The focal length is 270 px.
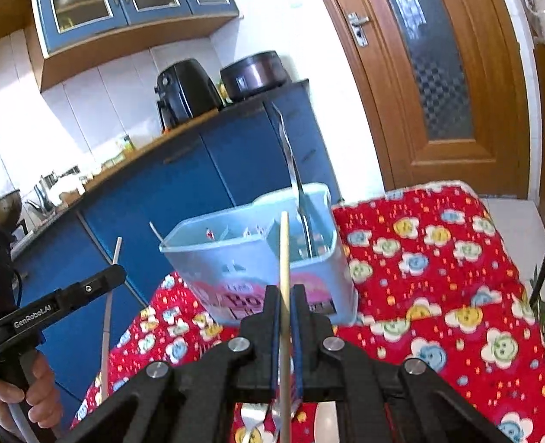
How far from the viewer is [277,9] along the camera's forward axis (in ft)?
3.607

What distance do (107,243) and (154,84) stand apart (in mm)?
977

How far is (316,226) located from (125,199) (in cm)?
59.0

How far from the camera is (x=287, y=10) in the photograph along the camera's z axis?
108.0cm

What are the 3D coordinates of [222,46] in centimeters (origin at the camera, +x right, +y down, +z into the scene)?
(-32.7, -111.6, 140.5)

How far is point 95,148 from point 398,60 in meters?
1.451

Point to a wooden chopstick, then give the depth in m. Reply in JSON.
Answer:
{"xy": [284, 246], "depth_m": 0.137}

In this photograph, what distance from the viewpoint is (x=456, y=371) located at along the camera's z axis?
0.516ft

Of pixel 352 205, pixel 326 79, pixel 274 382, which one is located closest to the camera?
pixel 274 382

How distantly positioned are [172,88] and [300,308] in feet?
3.680

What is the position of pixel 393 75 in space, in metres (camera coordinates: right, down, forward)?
(0.576, -0.706, 1.039)

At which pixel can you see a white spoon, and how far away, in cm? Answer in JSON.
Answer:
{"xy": [325, 427], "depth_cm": 16.7}

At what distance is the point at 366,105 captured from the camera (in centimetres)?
121.0

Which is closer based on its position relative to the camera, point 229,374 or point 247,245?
point 229,374

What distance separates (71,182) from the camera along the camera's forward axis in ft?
1.734

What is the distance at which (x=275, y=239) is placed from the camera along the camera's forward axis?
0.268m

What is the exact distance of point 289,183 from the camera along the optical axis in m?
1.227

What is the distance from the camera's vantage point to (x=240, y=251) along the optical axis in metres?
0.232

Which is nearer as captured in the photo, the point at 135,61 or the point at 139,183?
the point at 139,183
